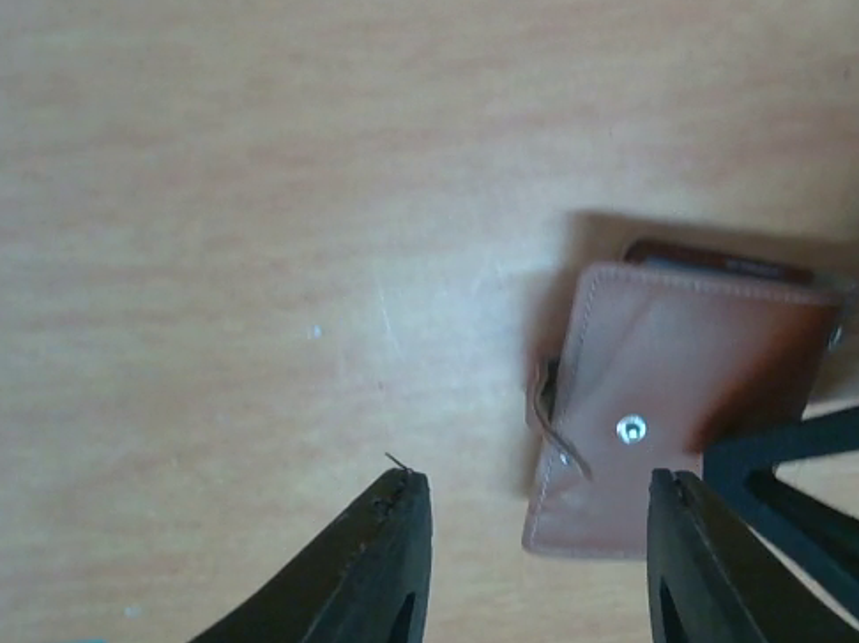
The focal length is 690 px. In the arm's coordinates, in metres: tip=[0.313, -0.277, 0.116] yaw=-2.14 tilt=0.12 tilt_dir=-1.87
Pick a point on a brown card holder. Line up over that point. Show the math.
Brown card holder: pixel (679, 357)
Where the gripper would land: (497, 230)
Offset right in the image ≈ 0.051 m
Offset up in the image ≈ -0.035 m
Image right, in the arm's axes = (cos(yaw), sin(yaw)) = (cos(-2.14), sin(-2.14)) = (-0.539, -0.842)
Image up, in the arm's axes = (-sin(yaw), cos(yaw)) = (0.842, -0.539)
Move = offset right × image right + offset up × image up = 0.051 × (-0.539, -0.842) + (-0.035) × (0.842, -0.539) = (-0.057, -0.024) m
Goal = tip + move = (0.313, -0.277) + (-0.057, -0.024) = (0.256, -0.301) m
Length of the move = √((-0.057)² + (-0.024)²) = 0.062 m
Lined up before the move (within 0.02 m)? 0.062 ≥ 0.02, so no
